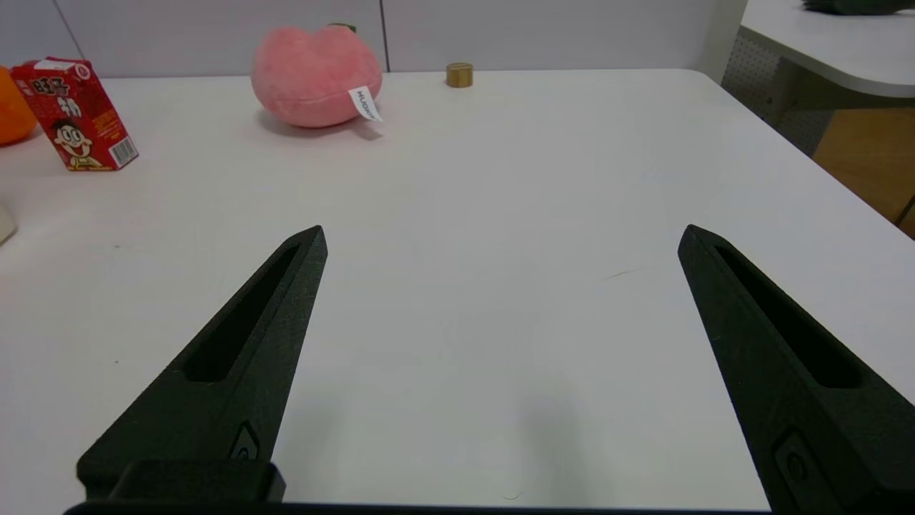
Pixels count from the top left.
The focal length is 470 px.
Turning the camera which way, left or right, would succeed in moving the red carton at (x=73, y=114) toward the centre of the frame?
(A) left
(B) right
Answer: A
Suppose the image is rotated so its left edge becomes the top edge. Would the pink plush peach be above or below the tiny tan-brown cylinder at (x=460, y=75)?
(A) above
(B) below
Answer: A
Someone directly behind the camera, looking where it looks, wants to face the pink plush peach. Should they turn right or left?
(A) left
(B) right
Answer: A
